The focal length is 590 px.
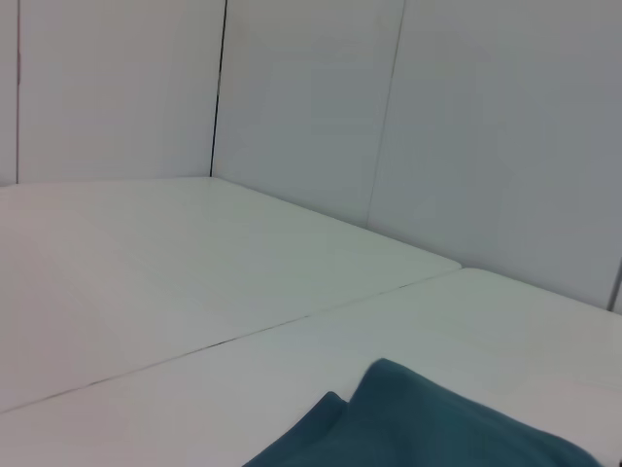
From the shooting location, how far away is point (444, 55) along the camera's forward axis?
86.4 cm

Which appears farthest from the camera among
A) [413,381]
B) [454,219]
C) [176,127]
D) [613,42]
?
[176,127]

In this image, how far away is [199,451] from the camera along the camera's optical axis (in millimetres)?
372

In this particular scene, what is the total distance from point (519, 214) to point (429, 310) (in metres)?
0.245

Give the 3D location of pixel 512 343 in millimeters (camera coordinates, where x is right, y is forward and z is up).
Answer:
(210, 604, -108)

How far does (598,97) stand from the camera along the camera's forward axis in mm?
735

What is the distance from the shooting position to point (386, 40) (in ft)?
3.029

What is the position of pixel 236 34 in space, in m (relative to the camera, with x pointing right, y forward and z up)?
(-0.129, 1.123, 0.383)

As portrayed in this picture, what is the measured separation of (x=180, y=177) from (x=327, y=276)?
53.6cm

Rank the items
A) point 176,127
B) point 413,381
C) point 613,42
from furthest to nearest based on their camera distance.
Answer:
point 176,127 > point 613,42 > point 413,381

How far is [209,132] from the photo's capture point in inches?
46.42

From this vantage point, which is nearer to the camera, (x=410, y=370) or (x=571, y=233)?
(x=410, y=370)

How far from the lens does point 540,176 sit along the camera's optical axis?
2.596 ft

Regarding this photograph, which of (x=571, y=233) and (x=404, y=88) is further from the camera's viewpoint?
(x=404, y=88)

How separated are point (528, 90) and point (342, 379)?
1.674ft

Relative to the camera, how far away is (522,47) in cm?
78.9

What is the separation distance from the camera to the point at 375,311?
638 mm

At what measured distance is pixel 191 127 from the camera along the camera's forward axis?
1.145 meters

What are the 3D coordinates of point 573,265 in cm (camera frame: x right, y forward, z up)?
(34.9, 77.5, -3.6)

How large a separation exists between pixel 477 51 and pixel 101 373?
0.657 m

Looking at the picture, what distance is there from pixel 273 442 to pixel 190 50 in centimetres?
87.0

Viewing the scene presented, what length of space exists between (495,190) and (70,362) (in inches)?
23.88

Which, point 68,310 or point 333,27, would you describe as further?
point 333,27
